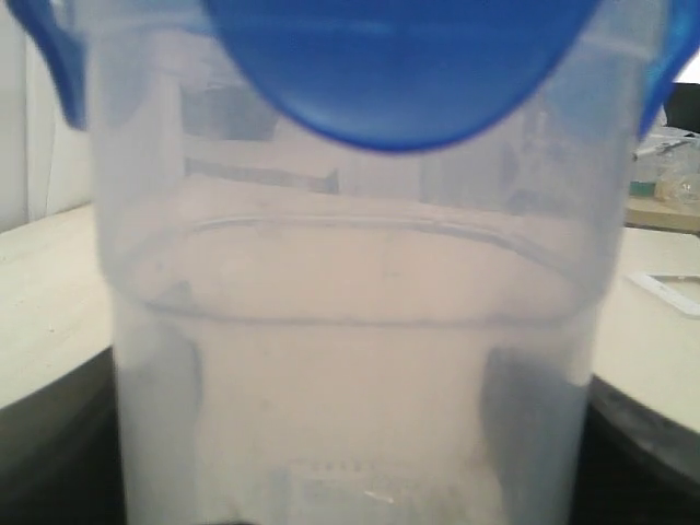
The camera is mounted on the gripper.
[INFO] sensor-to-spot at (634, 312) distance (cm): 40.3
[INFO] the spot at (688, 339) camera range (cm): 36.5
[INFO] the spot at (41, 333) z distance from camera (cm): 32.6
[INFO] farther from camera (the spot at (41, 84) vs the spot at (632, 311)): spot at (41, 84)
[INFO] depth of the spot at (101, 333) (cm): 32.9
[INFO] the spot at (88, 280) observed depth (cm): 40.1
